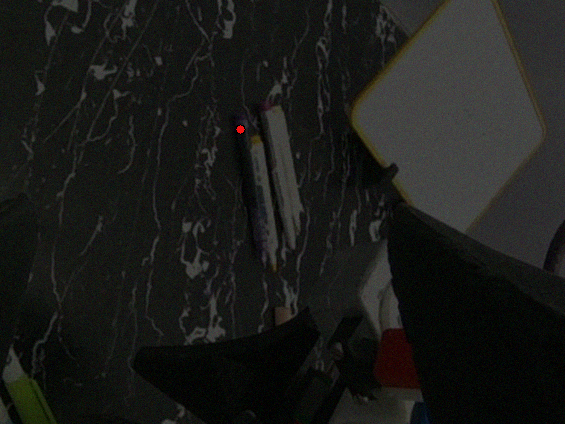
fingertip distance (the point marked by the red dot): 327 mm
